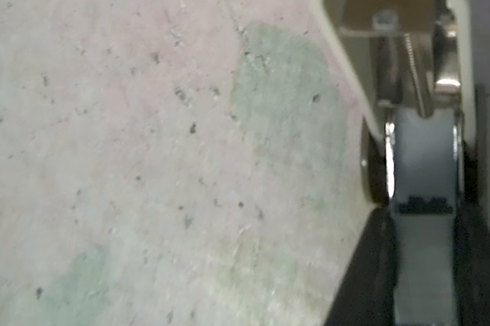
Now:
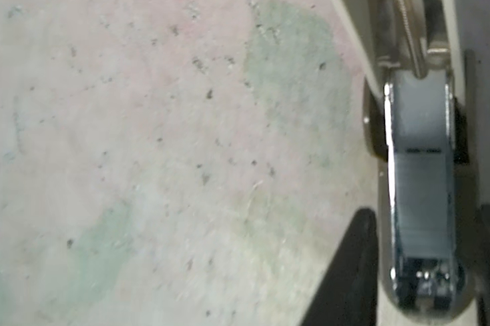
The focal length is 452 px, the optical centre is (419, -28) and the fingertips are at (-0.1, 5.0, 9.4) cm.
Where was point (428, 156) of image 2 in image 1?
[431, 208]
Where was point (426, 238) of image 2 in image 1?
[431, 304]
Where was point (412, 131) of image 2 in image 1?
[416, 175]
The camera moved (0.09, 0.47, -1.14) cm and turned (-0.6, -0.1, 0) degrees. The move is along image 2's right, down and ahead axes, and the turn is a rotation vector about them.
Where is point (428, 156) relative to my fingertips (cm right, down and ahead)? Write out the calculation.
Same point in image 1: (431, 208)
Lens distortion: small
Without the rotation = (431, 208) rotated by (0.6, 0.1, 0) degrees = (432, 202)
Disparity in y = 202 - 156 = 46 px
Pixels from centre = 202 - (-28) = 230 px
Depth = (focal length * move down - pixels from centre * move ahead) / disparity = (452 * 0.47 - 230 * (-1.14)) / 46 = (212.44 - (-262.2)) / 46 = 474.64 / 46 = 10.3 cm
Right of the camera: about 0.2 cm
Down from the camera: about 3.9 cm
Offset = (right, down, depth) - fingertips = (0.2, 3.9, 10.3) - (-0.1, 5.0, 9.4) = (0.3, -1.1, 0.9) cm
Would closing now pinch that exact spot? maybe
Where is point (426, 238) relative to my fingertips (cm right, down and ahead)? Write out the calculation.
Same point in image 1: (431, 304)
Lens distortion: small
Without the rotation = (431, 304) rotated by (0.6, 0.1, 0) degrees = (432, 297)
Disparity in y = 297 - 238 = 59 px
Pixels from centre = 297 - (-28) = 325 px
Depth = (focal length * move down - pixels from centre * move ahead) / disparity = (452 * 0.47 - 325 * (-1.14)) / 59 = (212.44 - (-370.5)) / 59 = 582.94 / 59 = 9.9 cm
Right of the camera: about 0.2 cm
Down from the camera: about 5.4 cm
Offset = (right, down, depth) - fingertips = (0.2, 5.4, 9.9) - (-0.1, 5.0, 9.4) = (0.3, 0.4, 0.5) cm
Would closing now pinch that exact spot? yes
